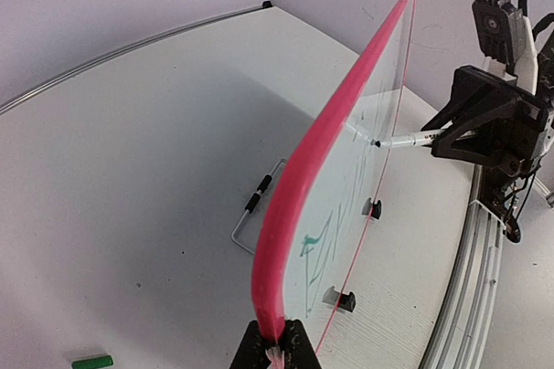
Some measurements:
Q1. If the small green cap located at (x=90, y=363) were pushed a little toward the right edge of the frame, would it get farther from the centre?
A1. no

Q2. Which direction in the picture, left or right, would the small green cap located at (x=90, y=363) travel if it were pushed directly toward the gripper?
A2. right

